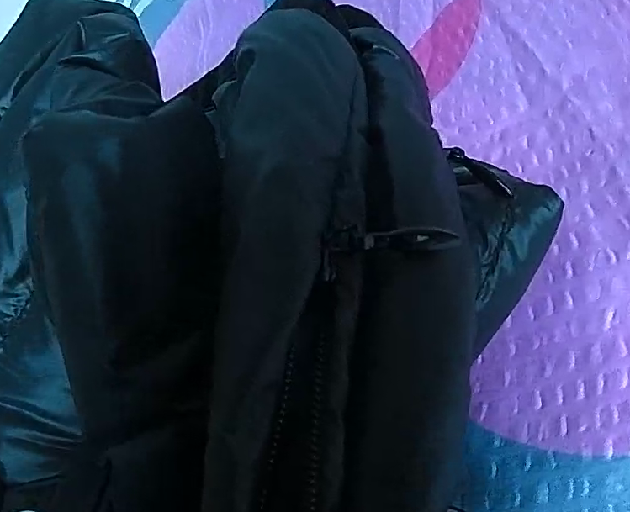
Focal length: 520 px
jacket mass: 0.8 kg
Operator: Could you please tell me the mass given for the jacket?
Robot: 0.8 kg
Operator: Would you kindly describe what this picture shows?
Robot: A dark, puffy jacket with a zip lies bunched up on a textured cloth patterned in purple, blue and pink.
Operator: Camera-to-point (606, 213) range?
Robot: 4.5 inches.
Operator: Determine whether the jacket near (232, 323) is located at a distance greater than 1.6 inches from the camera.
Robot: Yes.
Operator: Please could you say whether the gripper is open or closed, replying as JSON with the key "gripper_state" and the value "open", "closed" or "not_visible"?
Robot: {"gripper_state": "not_visible"}
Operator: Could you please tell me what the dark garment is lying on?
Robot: It is lying on a colourful, textured fabric that looks like a bedspread.
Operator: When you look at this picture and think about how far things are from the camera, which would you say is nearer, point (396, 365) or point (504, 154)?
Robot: Point (396, 365).
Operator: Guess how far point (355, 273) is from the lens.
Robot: 3.3 inches.
